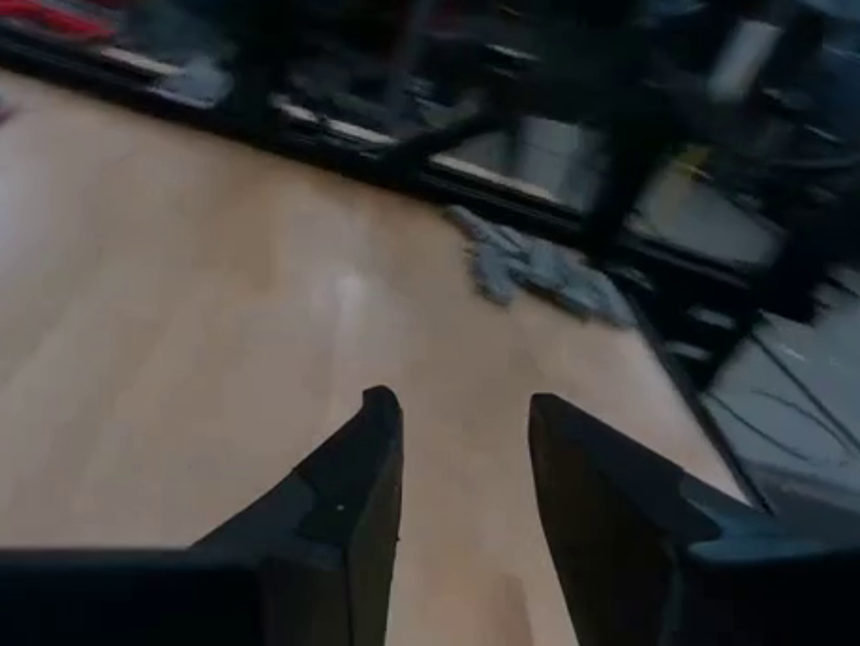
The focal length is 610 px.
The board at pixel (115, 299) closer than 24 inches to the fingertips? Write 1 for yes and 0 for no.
1
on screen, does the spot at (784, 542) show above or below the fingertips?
below
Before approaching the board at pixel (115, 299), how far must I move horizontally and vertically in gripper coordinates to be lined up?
6.1 inches to the left, 1.6 inches down
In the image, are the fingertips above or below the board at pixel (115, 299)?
below
